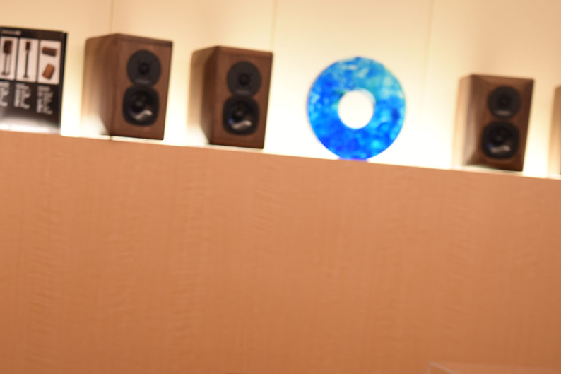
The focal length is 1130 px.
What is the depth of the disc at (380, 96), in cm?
322.4
